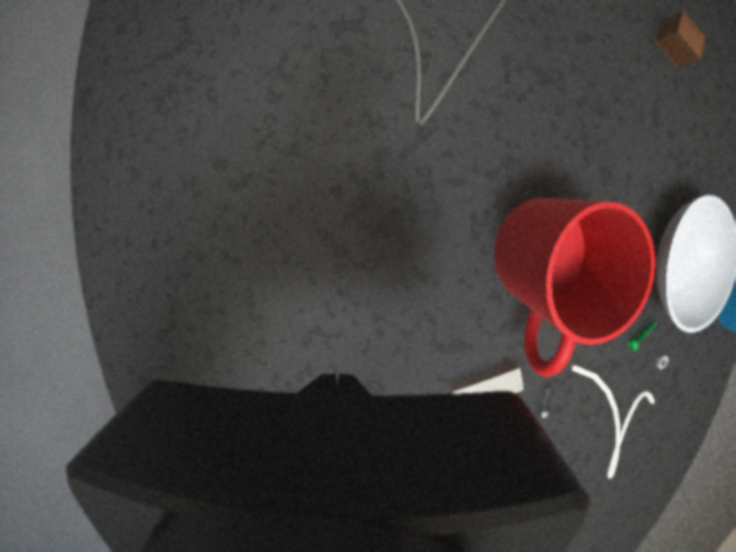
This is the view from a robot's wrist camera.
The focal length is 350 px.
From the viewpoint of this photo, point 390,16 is 201 millimeters away.
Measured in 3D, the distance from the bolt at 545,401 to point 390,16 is 334 millimeters.
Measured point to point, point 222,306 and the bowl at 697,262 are 443 millimeters apart.
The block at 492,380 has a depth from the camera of 249 millimeters.
